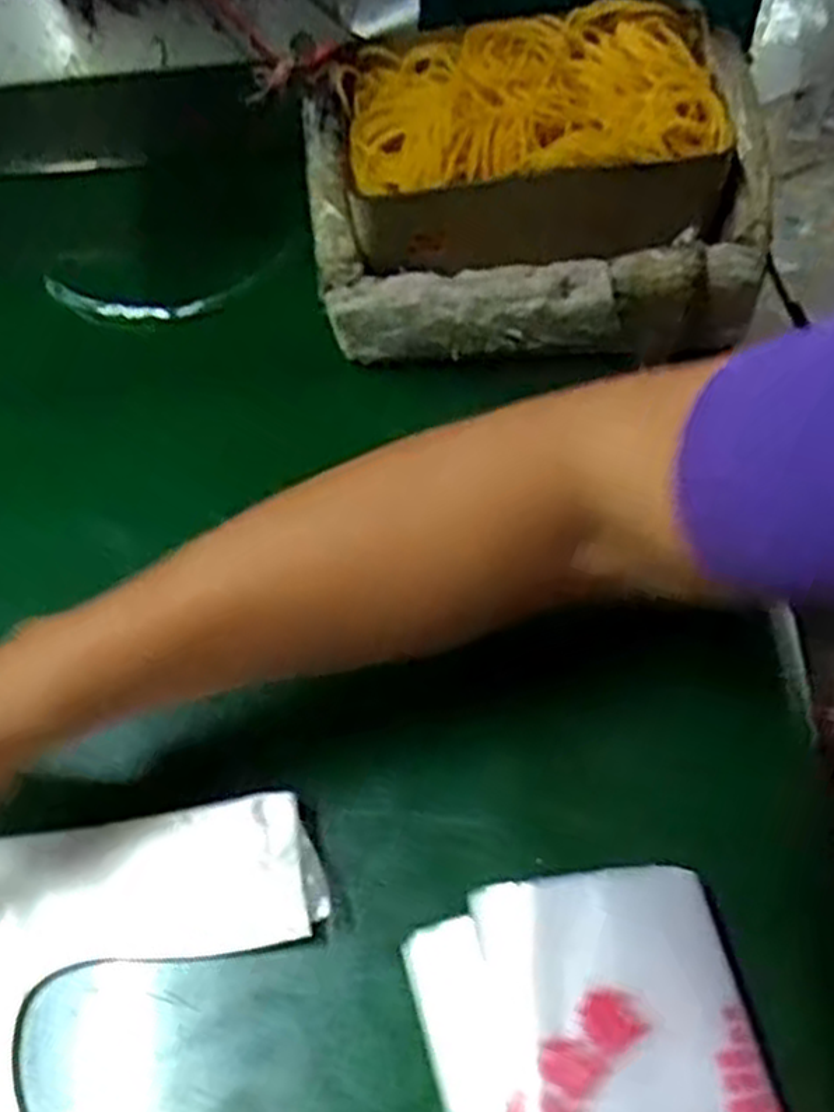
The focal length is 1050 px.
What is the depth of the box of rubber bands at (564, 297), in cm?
49.1
